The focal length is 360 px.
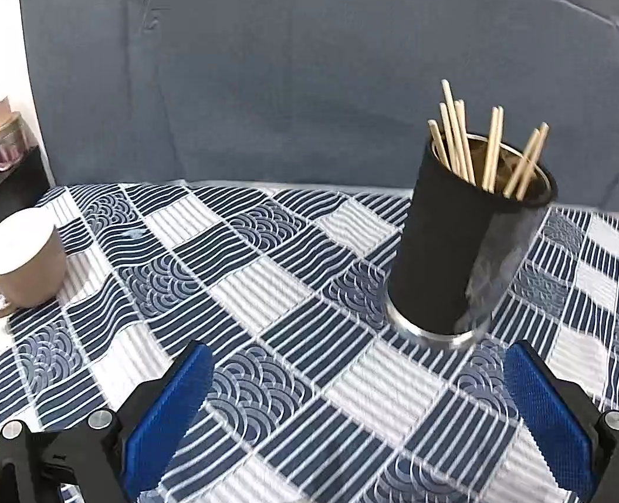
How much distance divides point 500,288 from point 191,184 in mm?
400

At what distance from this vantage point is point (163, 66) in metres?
0.36

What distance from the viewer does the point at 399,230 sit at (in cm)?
42.9

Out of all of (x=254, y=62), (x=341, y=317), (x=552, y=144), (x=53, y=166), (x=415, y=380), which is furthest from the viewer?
(x=53, y=166)

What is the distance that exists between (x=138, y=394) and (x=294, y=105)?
1.252 feet

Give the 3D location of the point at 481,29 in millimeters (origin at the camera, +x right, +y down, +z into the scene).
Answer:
(188, -255, 319)

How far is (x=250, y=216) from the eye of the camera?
0.43 metres

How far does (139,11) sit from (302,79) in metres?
0.22

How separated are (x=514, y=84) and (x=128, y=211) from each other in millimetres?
516

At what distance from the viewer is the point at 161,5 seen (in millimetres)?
312

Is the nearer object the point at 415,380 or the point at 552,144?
the point at 415,380

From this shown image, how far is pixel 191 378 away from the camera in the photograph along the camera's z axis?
99 millimetres

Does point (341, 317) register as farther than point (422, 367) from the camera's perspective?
Yes

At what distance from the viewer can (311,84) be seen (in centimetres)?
38.3

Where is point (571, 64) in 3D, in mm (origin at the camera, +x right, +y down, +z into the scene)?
(330, -244, 328)

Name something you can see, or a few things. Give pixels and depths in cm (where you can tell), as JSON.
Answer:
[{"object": "counter", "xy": [298, 447], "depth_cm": 23.7}, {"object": "beige mug", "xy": [24, 264]}, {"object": "dark cup", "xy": [467, 247], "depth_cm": 23.2}]

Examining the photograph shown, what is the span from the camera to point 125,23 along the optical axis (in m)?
0.32

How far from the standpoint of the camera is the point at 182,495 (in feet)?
0.66
